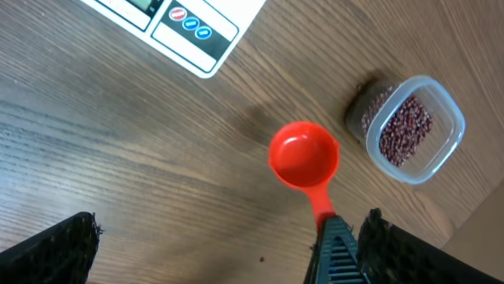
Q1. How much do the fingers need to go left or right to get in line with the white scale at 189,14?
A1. left by 3.9 centimetres

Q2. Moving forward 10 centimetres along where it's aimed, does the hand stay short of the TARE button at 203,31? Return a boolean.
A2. true

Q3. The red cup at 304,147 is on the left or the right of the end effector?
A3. right

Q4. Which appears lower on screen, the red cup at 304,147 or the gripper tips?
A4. the gripper tips

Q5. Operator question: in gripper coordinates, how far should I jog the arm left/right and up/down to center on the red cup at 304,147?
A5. right by 7.1 centimetres, then down by 6.1 centimetres

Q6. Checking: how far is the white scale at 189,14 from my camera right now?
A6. 25.4 centimetres

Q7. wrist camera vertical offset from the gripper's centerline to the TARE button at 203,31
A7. up by 4.1 centimetres

